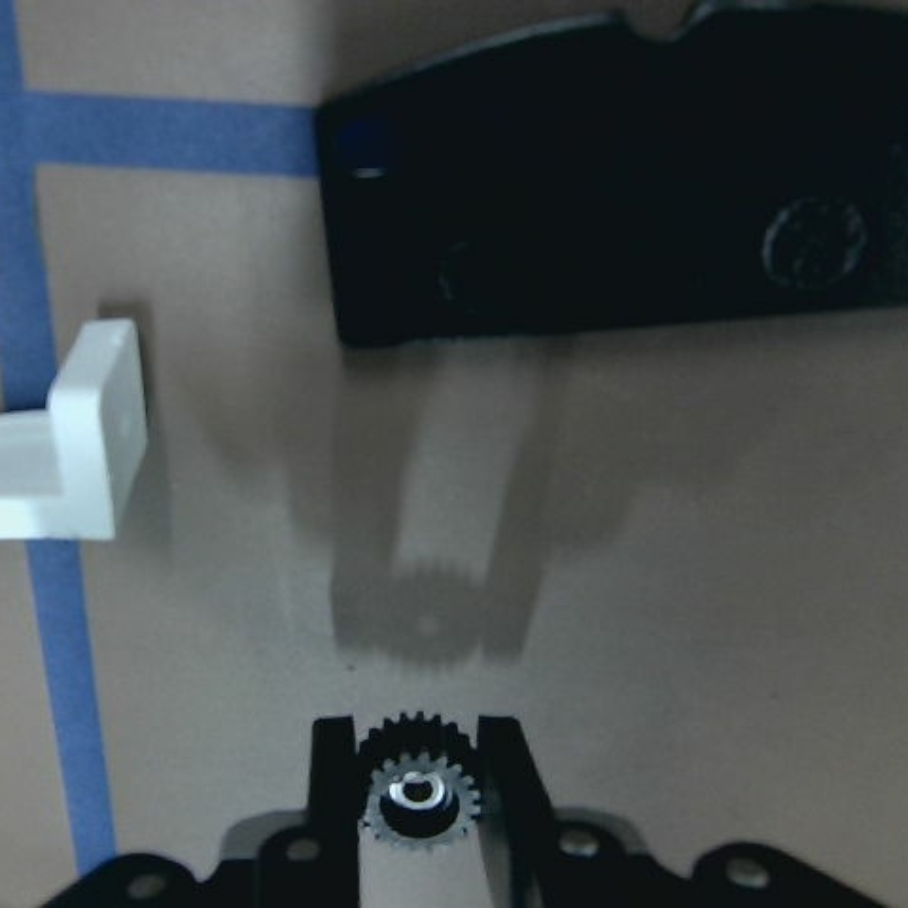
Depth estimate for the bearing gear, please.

Around 151mm.

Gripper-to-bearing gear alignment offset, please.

It needs 1mm to the left and 6mm up.

